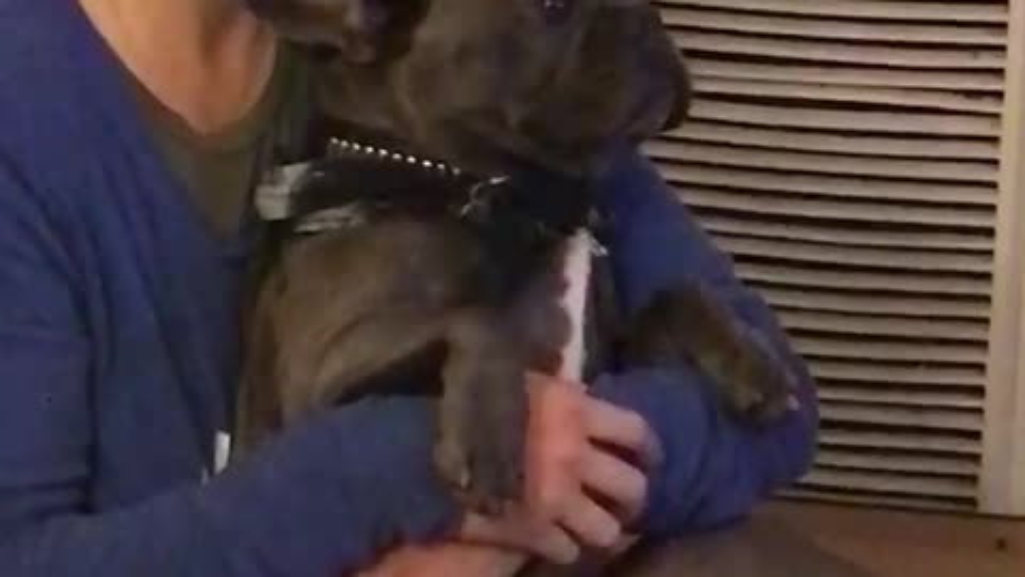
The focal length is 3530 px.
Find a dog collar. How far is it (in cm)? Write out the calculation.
Pixel: (415, 191)
Endpoints: (261, 182), (590, 204)
Size in the image = √((590 − 261)² + (204 − 182)²) = 330 px
True size ≈ 22.0 cm
Distance from the camera = focal length × true size ÷ size in the image = 3530 × 22.0 ÷ 330 = 235.3 cm
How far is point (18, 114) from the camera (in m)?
2.277
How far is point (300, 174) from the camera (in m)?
2.352
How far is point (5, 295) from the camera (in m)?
2.275
